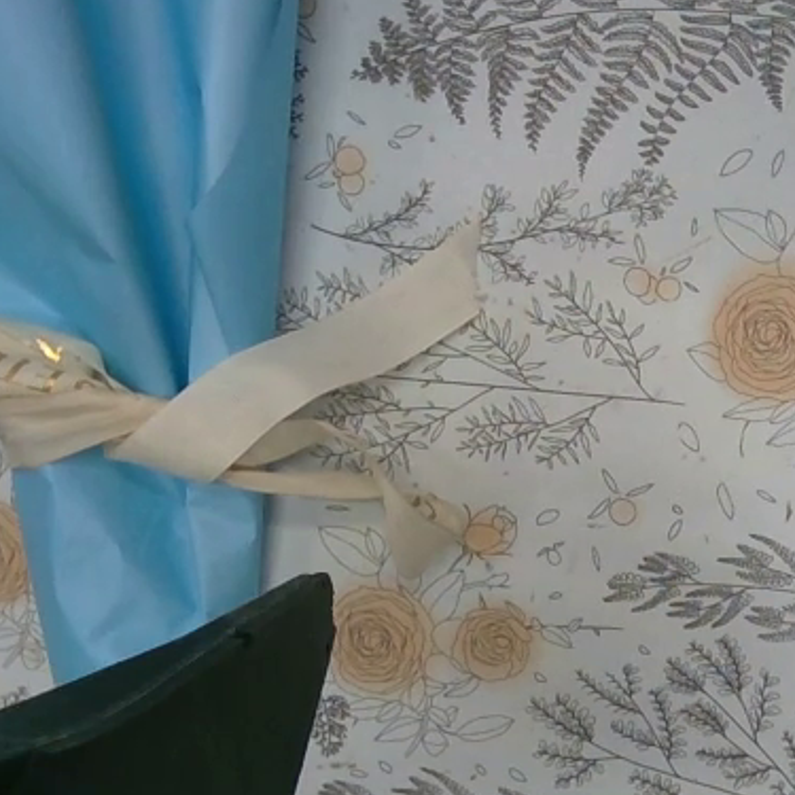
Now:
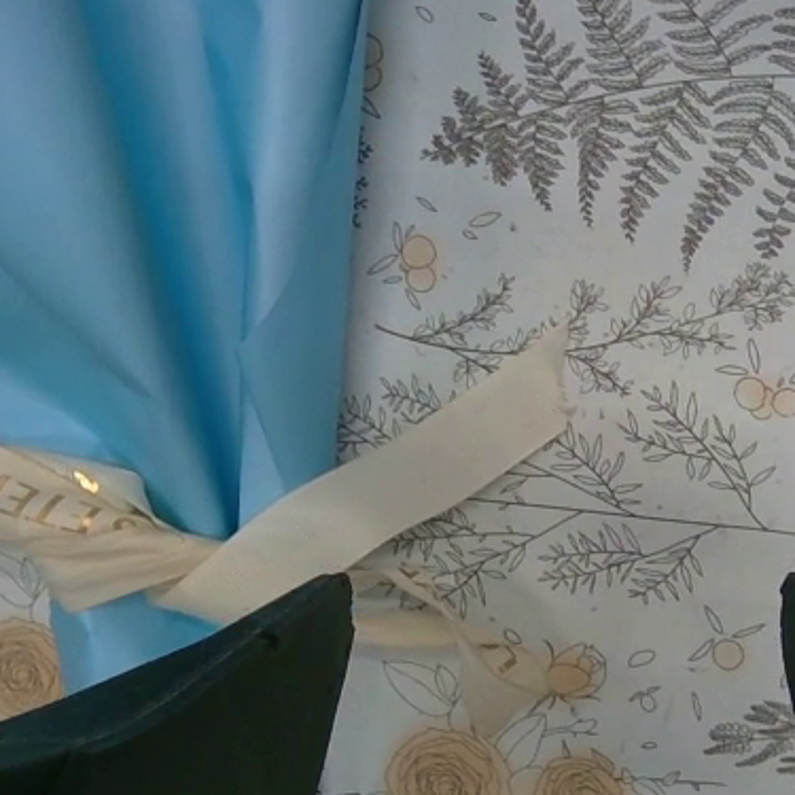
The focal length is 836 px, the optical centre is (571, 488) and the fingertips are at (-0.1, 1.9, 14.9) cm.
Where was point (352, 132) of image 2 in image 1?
[289, 48]
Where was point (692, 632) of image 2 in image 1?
[591, 492]
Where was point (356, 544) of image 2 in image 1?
[292, 400]
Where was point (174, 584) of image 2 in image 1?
[129, 436]
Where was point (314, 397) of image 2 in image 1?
[257, 272]
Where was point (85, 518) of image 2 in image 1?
[49, 379]
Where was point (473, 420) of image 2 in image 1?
[398, 303]
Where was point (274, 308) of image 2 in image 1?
[222, 176]
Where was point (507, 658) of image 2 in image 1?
[430, 514]
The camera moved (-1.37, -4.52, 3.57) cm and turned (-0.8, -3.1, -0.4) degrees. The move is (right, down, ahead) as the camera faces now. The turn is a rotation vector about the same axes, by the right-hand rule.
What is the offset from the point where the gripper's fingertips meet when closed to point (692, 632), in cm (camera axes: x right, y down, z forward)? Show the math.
In image 1: (591, 492)
Lens distortion: small
Without the rotation = (591, 492) rotated by (0.8, 3.1, 0.4) degrees = (636, 481)
Disparity in y = 481 - 632 = -151 px
Pixels from centre = 481 - 488 = -7 px
Depth = (focal length * move down - pixels from centre * move ahead) / disparity = (836 * (-4.52) - (-7) * 3.57) / (-151) = (-3778.72 - (-24.99)) / (-151) = -3753.73 / (-151) = 24.9 cm
Right of the camera = (x - centre x) * depth / focal length = (692 - 571) * 24.9 / 836 = 3.6 cm
Down from the camera = (y - centre y) * depth / focal length = (632 - 488) * 24.9 / 836 = 4.3 cm
From the fingertips = (right, down, depth) - fingertips = (3.6, 4.3, 24.9) - (-0.1, 1.9, 14.9) = (3.7, 2.4, 10.0) cm
Is that point where the fingertips would close? no
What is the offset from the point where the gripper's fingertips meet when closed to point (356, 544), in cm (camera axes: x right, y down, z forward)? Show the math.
In image 1: (292, 400)
Lens distortion: small
Without the rotation = (292, 400) rotated by (0.8, 3.1, 0.4) degrees = (342, 388)
Disparity in y = 388 - 544 = -156 px
Pixels from centre = 388 - 488 = -100 px
Depth = (focal length * move down - pixels from centre * move ahead) / disparity = (836 * (-4.52) - (-100) * 3.57) / (-156) = (-3778.72 - (-357)) / (-156) = -3421.72 / (-156) = 21.9 cm
Right of the camera = (x - centre x) * depth / focal length = (356 - 571) * 21.9 / 836 = -5.6 cm
Down from the camera = (y - centre y) * depth / focal length = (544 - 488) * 21.9 / 836 = 1.5 cm
From the fingertips = (right, down, depth) - fingertips = (-5.6, 1.5, 21.9) - (-0.1, 1.9, 14.9) = (-5.5, -0.4, 7.0) cm
Is that point where the fingertips would close? no
